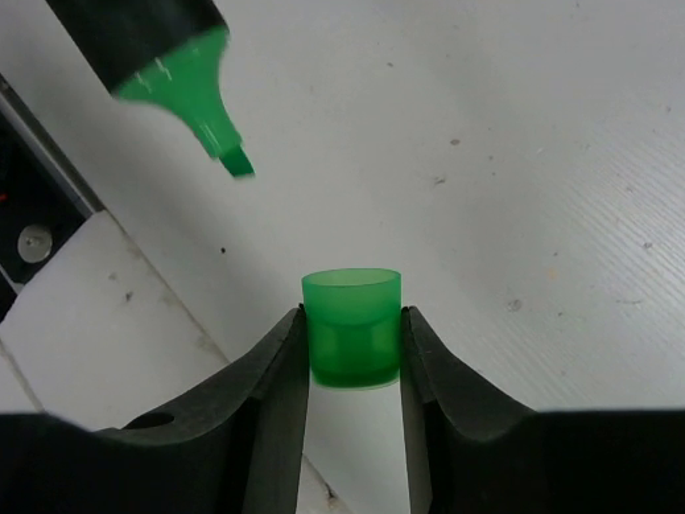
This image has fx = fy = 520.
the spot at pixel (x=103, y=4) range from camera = 9 cm.
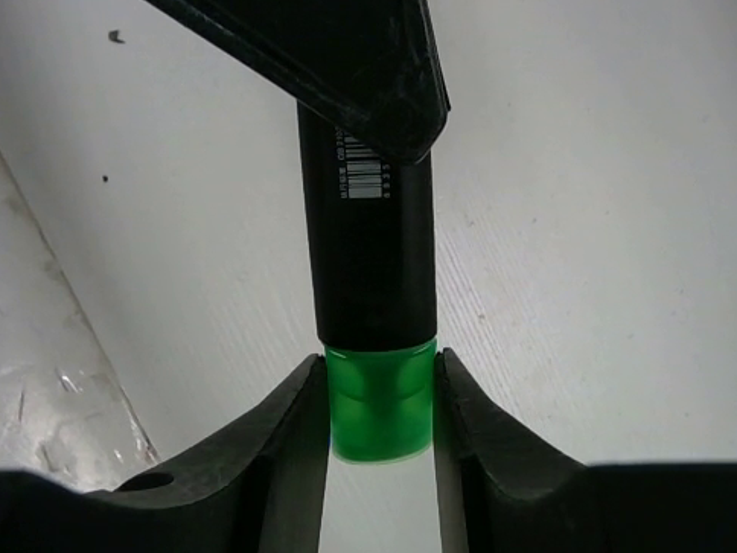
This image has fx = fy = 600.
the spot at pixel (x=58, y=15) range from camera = 37 cm.
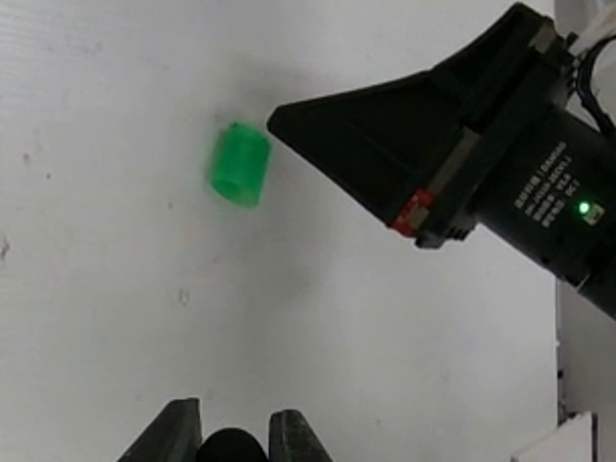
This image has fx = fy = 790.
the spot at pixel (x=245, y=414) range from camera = 37 cm.
